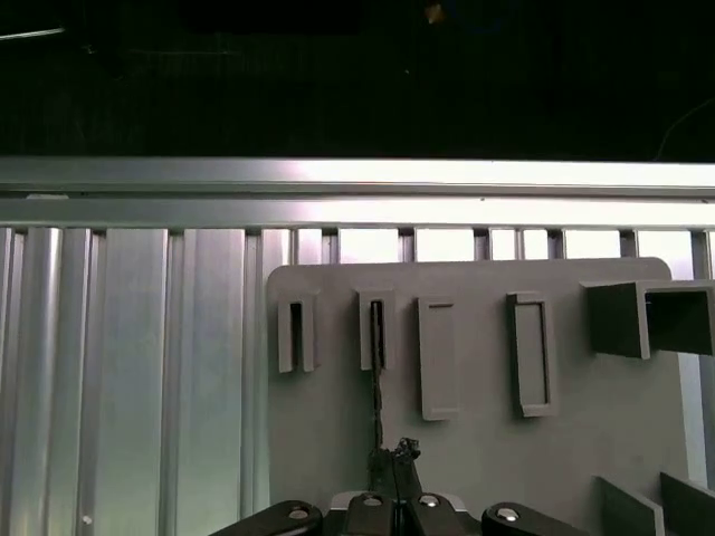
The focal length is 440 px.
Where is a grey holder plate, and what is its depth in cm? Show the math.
Location: (520, 413)
Opposite edges: (269, 399), (680, 395)
Apparent size = sqrt((680 - 269)^2 + (399 - 395)^2) = 411 px
True size ≈ 20.7 cm
Depth = focal length * true size / apparent size = 440 * 20.7 / 411 = 22.2 cm
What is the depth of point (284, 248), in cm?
22.6
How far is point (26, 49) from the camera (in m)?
1.00
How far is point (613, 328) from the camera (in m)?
0.20
